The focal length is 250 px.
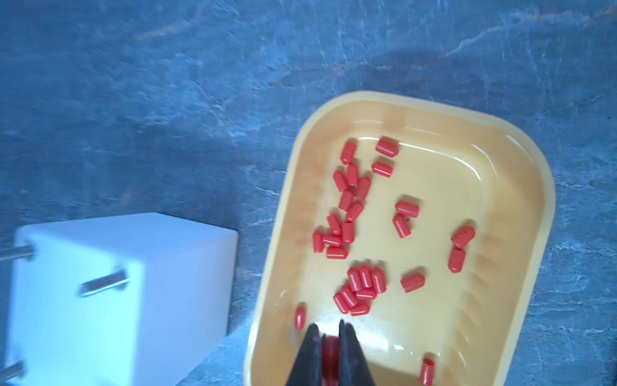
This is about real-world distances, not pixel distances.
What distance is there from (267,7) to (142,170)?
0.705 feet

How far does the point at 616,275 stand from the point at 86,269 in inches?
15.02

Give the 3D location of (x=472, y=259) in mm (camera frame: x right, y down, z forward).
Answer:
(138, 52, 201)

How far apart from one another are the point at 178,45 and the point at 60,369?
0.283m

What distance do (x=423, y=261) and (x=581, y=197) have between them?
129 mm

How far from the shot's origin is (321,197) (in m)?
0.238

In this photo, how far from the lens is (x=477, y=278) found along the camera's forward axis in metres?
0.196

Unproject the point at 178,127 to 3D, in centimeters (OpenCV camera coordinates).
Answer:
(-14.1, -6.7, 29.0)

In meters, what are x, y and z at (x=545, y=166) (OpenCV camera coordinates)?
(0.137, -0.014, 0.137)

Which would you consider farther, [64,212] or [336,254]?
[64,212]

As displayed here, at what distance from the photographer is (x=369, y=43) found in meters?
0.230

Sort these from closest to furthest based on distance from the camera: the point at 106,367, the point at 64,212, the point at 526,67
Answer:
the point at 106,367
the point at 526,67
the point at 64,212

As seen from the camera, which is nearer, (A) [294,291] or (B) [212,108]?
(A) [294,291]

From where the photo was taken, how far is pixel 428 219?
213 mm

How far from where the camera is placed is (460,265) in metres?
0.201

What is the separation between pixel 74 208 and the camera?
1.100 feet

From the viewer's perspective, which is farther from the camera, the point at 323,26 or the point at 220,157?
the point at 220,157

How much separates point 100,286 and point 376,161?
0.210 m

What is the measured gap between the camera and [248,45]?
266 mm

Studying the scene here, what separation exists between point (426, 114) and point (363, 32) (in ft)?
0.381

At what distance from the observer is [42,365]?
7.44 inches

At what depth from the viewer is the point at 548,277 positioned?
7.47 inches

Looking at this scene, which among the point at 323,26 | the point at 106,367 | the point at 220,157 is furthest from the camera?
the point at 220,157
